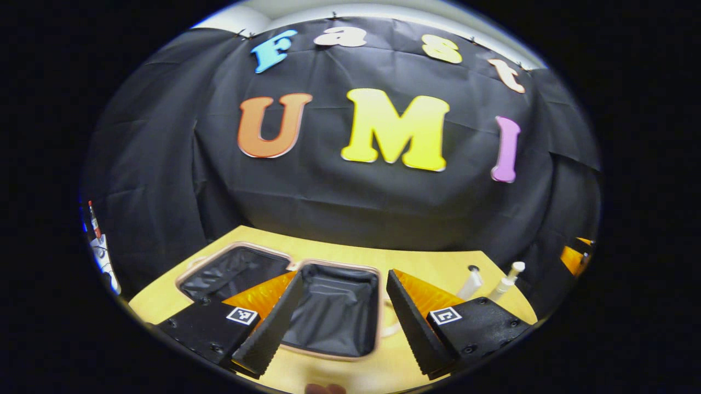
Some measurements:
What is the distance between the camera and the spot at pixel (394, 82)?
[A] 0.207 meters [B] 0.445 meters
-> B
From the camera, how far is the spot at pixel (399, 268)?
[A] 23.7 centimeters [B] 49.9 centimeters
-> B
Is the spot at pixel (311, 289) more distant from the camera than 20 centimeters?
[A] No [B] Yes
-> B
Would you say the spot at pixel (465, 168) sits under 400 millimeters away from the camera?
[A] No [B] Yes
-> A
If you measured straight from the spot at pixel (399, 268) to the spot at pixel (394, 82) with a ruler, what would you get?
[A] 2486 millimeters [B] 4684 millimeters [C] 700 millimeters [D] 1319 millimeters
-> C
